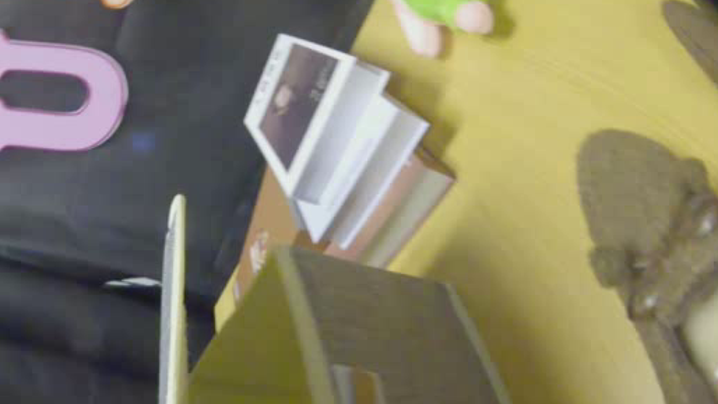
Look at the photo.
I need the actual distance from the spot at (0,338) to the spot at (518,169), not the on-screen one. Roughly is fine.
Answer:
Approximately 95cm
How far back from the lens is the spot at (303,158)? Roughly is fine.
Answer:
Approximately 46cm
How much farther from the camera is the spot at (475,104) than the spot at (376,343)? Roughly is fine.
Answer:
Approximately 18cm
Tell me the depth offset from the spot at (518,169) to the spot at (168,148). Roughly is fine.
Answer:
Approximately 51cm
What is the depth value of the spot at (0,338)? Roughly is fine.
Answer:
Approximately 67cm
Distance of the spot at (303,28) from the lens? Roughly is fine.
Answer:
Approximately 81cm
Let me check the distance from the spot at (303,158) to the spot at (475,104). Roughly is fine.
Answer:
Approximately 19cm
